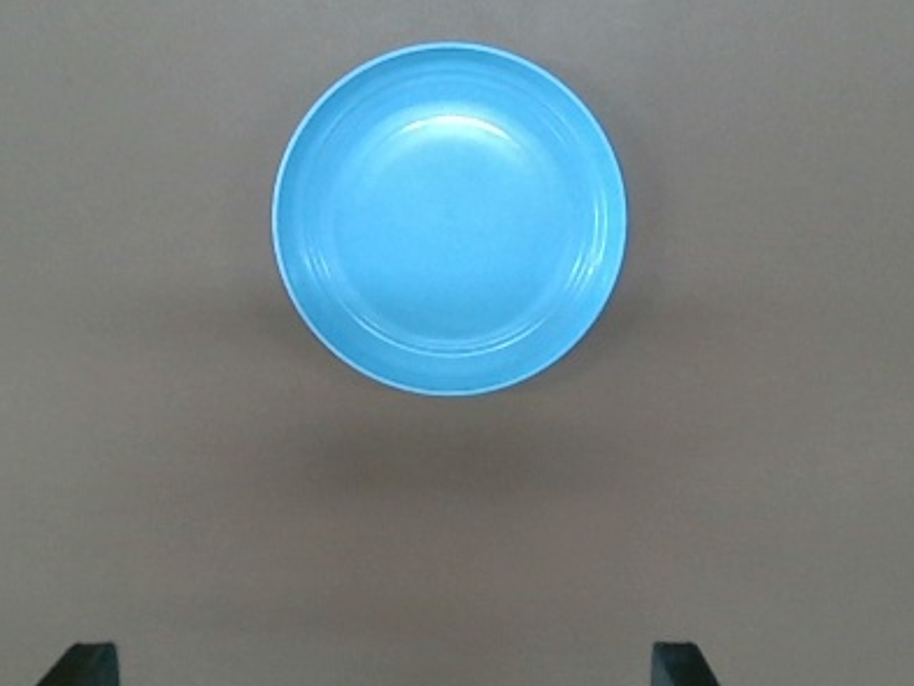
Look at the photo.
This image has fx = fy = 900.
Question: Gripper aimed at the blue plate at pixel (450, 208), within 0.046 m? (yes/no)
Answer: No.

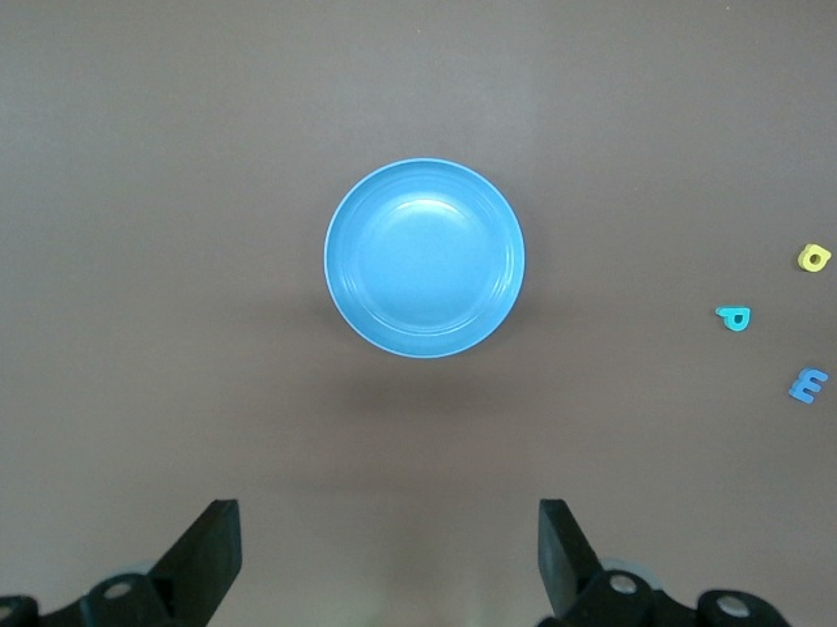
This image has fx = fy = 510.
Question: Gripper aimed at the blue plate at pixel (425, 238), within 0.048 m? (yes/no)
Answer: No.

